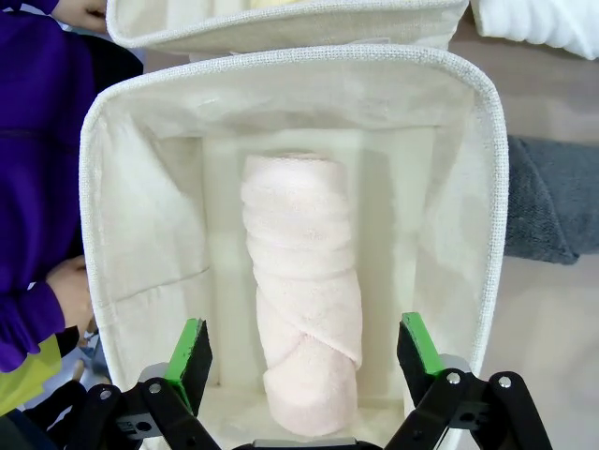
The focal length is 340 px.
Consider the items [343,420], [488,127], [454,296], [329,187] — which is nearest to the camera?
[488,127]

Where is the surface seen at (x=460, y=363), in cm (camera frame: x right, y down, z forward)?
(5.4, 4.5, 10.0)

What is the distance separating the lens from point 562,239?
17.3cm

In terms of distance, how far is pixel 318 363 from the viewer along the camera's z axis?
222 mm

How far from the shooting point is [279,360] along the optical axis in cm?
22.8

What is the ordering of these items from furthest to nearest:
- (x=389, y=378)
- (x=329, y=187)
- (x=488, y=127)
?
(x=389, y=378), (x=329, y=187), (x=488, y=127)

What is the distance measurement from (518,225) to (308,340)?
0.155 meters

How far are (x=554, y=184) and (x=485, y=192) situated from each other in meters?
0.085

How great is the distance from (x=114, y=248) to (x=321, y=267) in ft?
0.441

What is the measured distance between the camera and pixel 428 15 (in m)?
0.141

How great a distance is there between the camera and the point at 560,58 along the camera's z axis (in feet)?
0.652

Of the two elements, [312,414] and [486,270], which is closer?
[486,270]

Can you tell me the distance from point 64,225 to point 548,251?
0.483 m

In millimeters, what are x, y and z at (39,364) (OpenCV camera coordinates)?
(-1196, 615, 1149)

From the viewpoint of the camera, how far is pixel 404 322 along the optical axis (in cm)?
12.7

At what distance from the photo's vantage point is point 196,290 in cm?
27.1

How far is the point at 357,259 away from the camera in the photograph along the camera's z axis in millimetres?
271

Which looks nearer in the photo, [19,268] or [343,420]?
[343,420]

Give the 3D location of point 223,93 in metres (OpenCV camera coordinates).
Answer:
(-0.042, -0.076, 0.176)

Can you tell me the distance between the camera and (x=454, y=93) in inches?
5.68

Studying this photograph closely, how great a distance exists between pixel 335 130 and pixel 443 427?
22.5 centimetres

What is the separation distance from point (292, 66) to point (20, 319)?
408mm

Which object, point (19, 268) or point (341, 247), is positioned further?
point (19, 268)
